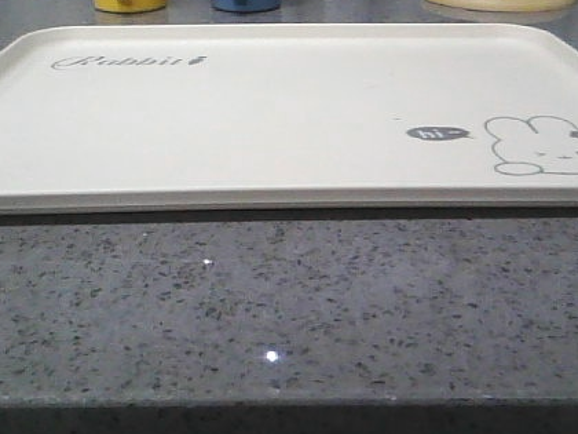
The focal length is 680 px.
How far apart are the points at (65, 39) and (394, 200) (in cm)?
33.1
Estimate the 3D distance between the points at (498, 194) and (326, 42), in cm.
26.6
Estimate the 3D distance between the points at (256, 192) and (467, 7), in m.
0.429
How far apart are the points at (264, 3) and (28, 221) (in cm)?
38.9
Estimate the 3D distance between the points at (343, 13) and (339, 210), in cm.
54.8
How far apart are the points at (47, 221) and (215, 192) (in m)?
0.070
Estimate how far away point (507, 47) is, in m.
0.503
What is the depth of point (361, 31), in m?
0.508
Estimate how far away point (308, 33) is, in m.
0.508
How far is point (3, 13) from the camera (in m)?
0.863
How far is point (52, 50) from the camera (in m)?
0.495
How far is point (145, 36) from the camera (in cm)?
50.3
